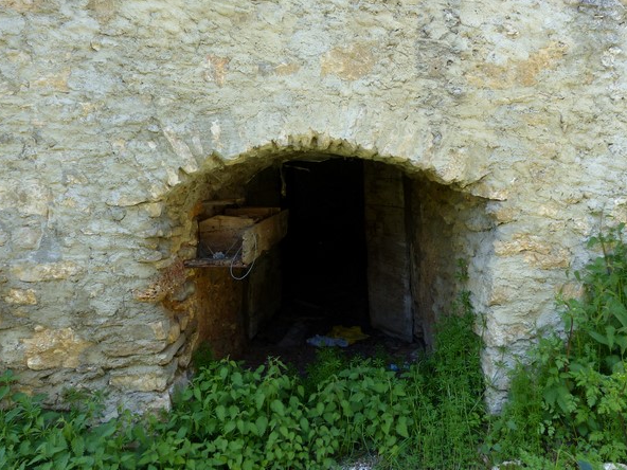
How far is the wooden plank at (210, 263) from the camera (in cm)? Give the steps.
Edge pixels: (184, 263), (241, 262)
Real size ≈ 33.2 cm
Apparent size = √((241 - 184)² + (263 - 262)²) = 57 px
Focal length ≈ 570 px
Depth = focal length × real size / apparent size = 570 × 33.2 / 57 = 332.0 cm
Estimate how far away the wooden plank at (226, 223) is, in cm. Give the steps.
Edge pixels: (198, 225), (255, 221)
Real size ≈ 35.8 cm
Apparent size = √((255 - 198)² + (225 - 221)²) = 57 px
Depth = focal length × real size / apparent size = 570 × 35.8 / 57 = 358.0 cm
